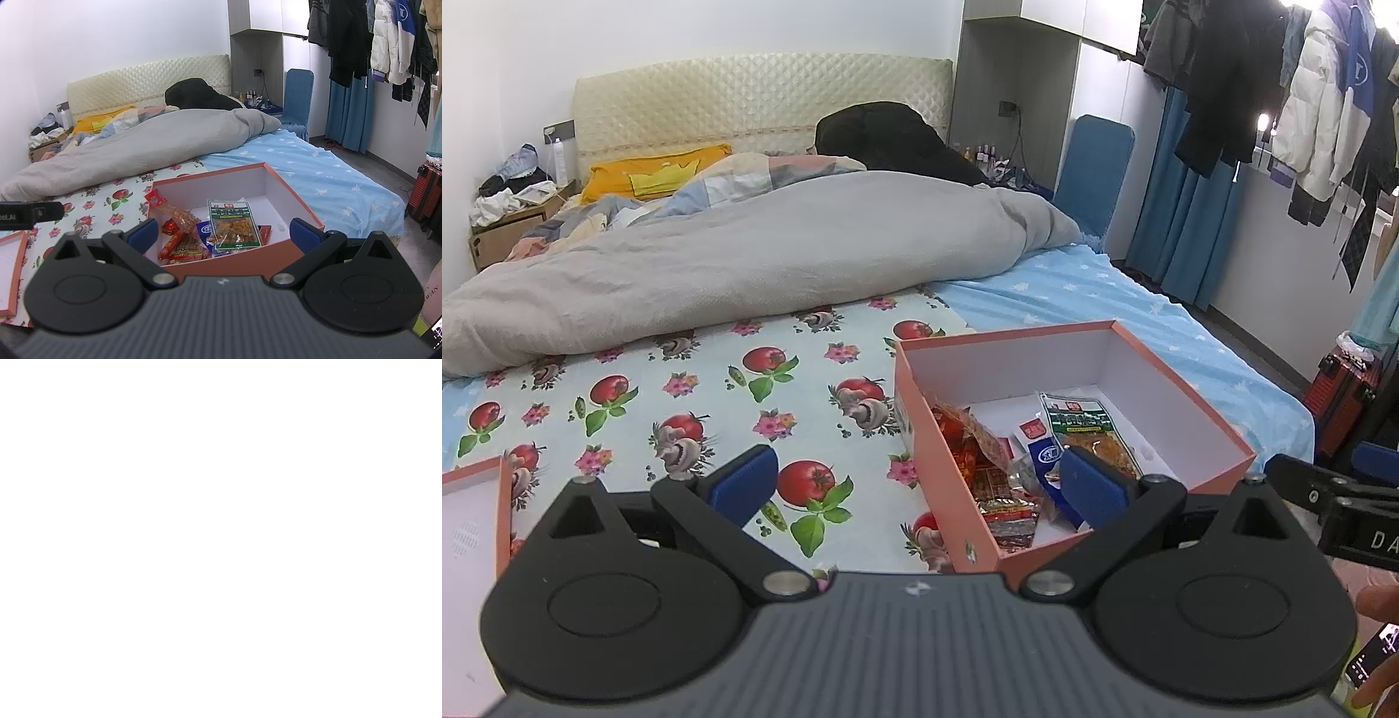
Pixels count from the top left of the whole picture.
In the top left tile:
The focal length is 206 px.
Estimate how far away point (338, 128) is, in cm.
227.4
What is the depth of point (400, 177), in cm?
163.4
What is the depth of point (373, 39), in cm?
75.4
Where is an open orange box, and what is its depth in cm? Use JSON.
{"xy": [279, 181], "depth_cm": 52.6}
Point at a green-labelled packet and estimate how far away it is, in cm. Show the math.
Pixel: (235, 224)
Edges: (211, 227), (253, 221)
Apparent size = sqrt((253 - 211)^2 + (227 - 221)^2) = 42 px
Real size ≈ 9.6 cm
Depth = focal length * real size / apparent size = 206 * 9.6 / 42 = 47.1 cm
